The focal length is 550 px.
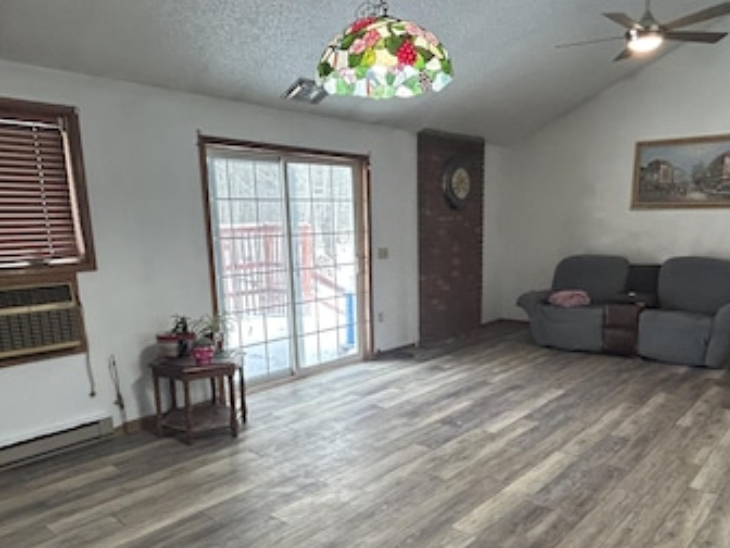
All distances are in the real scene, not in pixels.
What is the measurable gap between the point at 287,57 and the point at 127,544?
309 cm

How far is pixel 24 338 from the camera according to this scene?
3.24 metres

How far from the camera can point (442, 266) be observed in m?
6.32

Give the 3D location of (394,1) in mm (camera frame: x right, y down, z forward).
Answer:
(178, -1628, 3652)

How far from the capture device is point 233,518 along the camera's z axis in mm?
2524

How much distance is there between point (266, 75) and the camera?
13.2 feet

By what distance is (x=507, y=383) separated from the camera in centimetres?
459

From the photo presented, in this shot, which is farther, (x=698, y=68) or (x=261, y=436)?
(x=698, y=68)

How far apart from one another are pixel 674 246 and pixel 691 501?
391 centimetres

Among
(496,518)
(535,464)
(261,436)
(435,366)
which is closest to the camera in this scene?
(496,518)

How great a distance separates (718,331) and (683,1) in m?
2.71

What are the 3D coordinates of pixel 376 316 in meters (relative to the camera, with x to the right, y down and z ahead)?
(0.12, 0.47, 5.60)

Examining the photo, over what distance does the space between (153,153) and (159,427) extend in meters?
1.85

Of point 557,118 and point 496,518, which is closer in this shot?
point 496,518

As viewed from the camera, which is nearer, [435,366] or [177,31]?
[177,31]

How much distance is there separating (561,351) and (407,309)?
1660mm

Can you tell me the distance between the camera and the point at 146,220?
381 centimetres

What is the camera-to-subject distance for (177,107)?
13.0ft

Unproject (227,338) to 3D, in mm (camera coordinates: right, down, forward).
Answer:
(-1087, 536, 4303)

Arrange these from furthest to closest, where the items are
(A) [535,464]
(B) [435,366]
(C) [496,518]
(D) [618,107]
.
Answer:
(D) [618,107]
(B) [435,366]
(A) [535,464]
(C) [496,518]

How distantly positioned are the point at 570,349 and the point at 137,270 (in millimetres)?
4190

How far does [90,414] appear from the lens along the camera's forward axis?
11.6 feet

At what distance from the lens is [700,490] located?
2.67 metres
